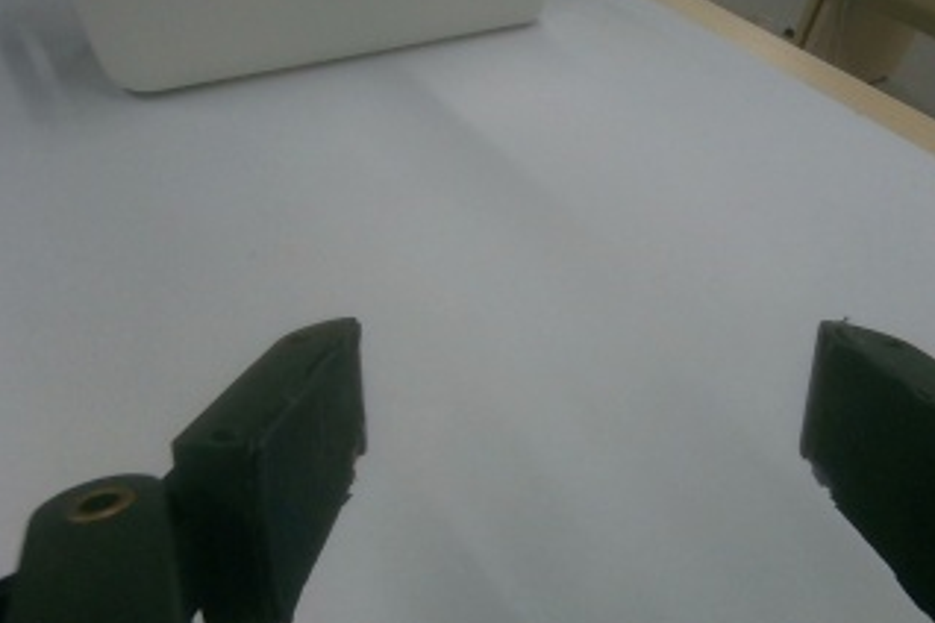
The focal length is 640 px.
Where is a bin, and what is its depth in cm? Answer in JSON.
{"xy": [301, 10], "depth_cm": 33.0}
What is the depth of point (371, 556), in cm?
17.7
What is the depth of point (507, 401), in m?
0.218
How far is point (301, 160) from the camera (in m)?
0.298
